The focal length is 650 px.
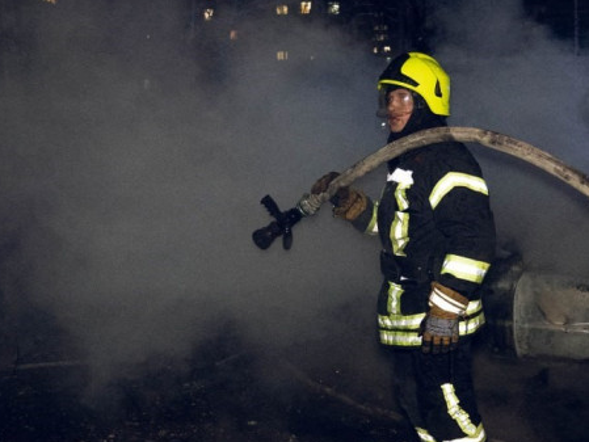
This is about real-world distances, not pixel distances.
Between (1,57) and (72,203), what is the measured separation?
1.41 m

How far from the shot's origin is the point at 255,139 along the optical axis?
22.3 feet

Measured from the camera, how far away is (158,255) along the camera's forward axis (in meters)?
6.55

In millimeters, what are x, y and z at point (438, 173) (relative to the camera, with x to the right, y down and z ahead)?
(595, -194, 2626)

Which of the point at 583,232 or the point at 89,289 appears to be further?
the point at 89,289

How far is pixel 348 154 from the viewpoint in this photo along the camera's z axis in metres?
7.15

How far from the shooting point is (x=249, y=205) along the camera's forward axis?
22.2 feet

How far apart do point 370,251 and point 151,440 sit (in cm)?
314

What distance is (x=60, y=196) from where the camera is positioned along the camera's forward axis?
643 centimetres

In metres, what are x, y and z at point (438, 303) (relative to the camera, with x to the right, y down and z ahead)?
(0.57, 0.33, 2.49)

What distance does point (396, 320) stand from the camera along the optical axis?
9.12 ft

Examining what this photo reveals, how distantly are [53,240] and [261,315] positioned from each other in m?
2.13

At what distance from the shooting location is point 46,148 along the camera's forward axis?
6451mm

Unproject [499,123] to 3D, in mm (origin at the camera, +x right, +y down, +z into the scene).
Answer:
(2496, -1185, 7726)

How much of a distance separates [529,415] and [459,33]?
6786 mm

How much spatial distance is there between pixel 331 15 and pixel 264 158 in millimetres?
5489

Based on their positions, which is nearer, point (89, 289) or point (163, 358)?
point (163, 358)

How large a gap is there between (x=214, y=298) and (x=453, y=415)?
4.04 meters

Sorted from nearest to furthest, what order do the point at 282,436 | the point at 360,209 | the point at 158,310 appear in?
the point at 360,209
the point at 282,436
the point at 158,310

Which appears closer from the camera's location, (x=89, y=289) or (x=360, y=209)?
(x=360, y=209)

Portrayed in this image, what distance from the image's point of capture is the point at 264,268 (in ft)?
22.0

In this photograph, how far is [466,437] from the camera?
263 centimetres

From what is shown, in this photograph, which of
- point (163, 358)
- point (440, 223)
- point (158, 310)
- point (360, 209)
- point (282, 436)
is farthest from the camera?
point (158, 310)
